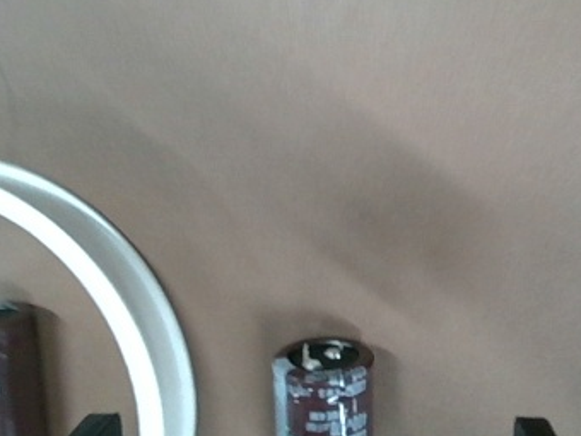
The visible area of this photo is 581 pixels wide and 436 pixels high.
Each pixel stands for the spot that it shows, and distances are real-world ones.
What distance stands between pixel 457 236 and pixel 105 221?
11.4 centimetres

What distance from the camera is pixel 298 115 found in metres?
0.20

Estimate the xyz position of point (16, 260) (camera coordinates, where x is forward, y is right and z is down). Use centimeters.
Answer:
(23.9, -9.4, 1.5)

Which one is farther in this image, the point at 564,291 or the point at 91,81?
the point at 91,81

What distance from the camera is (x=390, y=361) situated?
21.1 centimetres

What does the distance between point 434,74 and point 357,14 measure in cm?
2.8

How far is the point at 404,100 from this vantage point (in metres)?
0.19

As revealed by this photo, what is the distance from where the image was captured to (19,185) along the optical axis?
0.22 metres

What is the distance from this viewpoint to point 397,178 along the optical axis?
0.20 m

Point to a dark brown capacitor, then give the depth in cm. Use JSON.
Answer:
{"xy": [325, 431], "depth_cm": 19.2}

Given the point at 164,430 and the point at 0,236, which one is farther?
the point at 0,236

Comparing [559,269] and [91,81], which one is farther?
[91,81]

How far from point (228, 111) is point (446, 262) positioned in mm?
82

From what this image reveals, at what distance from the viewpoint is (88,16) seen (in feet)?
0.70

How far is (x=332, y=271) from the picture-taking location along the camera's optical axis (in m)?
0.21

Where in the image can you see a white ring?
[132, 298]

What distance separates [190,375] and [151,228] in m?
0.05

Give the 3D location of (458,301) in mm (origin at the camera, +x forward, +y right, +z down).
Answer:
(201, 52, 26)

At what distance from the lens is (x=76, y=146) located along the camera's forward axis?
224 mm
